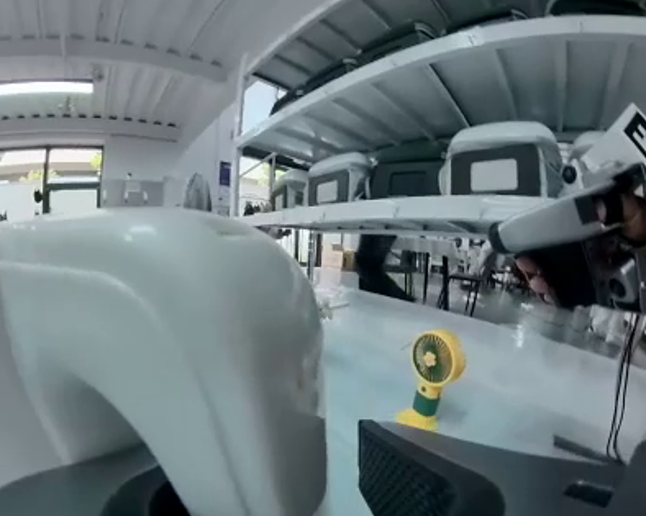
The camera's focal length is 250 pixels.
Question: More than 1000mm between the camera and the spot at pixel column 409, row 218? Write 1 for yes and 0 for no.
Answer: 0

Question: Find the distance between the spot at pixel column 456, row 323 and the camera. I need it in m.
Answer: 0.892m

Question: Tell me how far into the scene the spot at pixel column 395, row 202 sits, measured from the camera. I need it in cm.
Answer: 63.3cm

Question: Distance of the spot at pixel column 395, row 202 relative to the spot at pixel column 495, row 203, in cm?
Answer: 23.8cm

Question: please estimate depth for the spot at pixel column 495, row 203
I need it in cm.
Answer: 46.6cm

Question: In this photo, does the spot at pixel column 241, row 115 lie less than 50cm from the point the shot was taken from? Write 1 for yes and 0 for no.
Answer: 0

